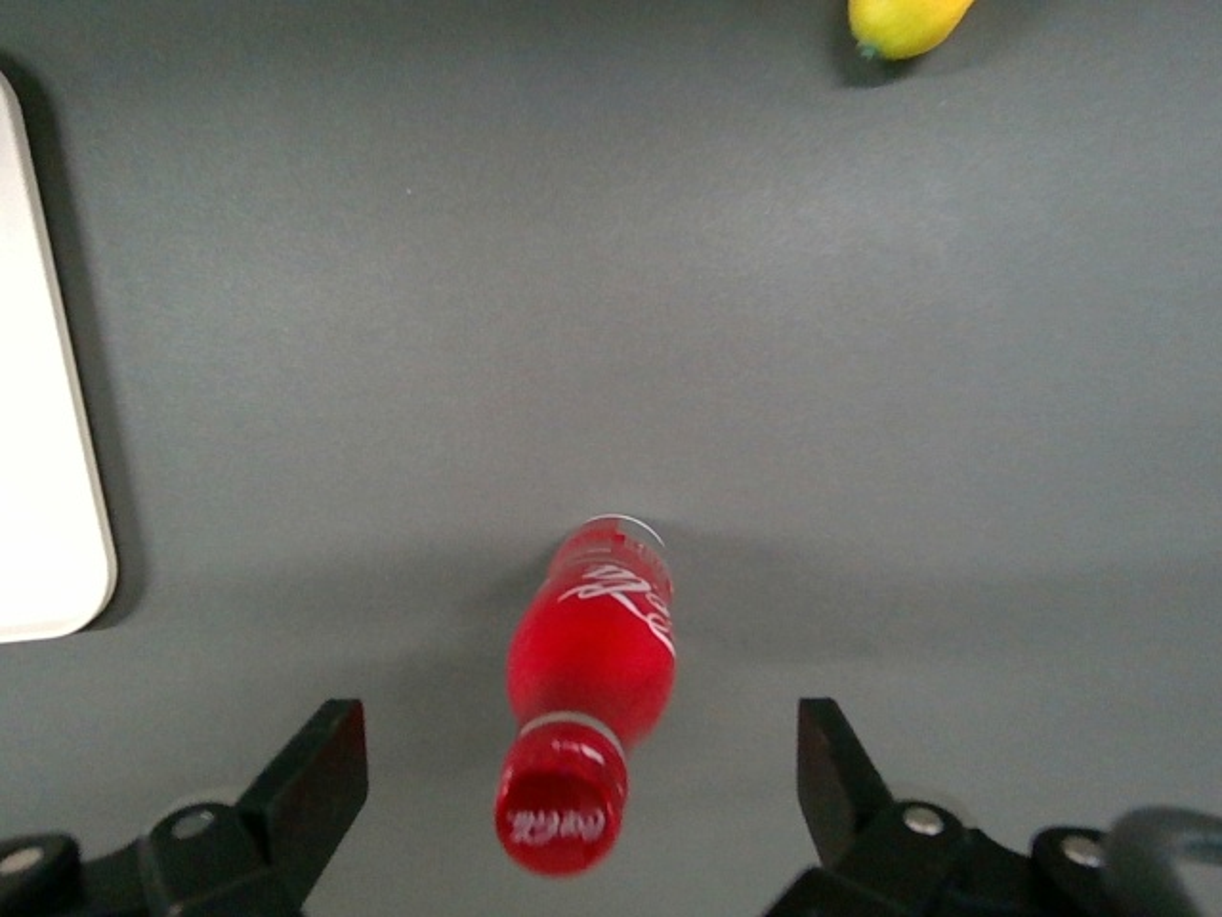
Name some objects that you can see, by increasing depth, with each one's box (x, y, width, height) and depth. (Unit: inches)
red coca-cola bottle: [495, 516, 179, 359]; 7.4 in
white tray: [0, 75, 116, 567]; 13.1 in

